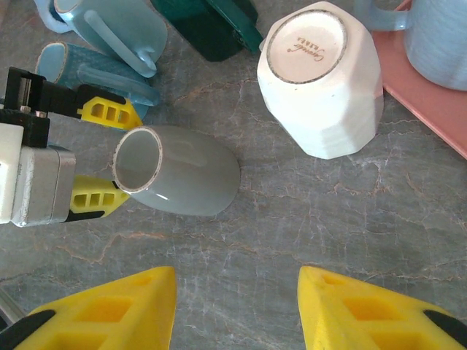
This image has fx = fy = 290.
### If the gripper were directly over the white mug @ [319, 69] but should be over the dark green mug @ [220, 27], which way should it shift to correct the error, left or right?
Left.

### To guard the dark green mug @ [220, 27] against a sideways collision with the white mug @ [319, 69], on which side of the dark green mug @ [220, 27] should a bumper go, left or right?
Right.

### Should the camera swing right or left to bring the tray @ [438, 106] toward the centre of the view?
Right.

### If the dark green mug @ [220, 27] and the white mug @ [319, 69] swapped places, would the dark green mug @ [220, 27] look smaller to the camera afterward?
No.

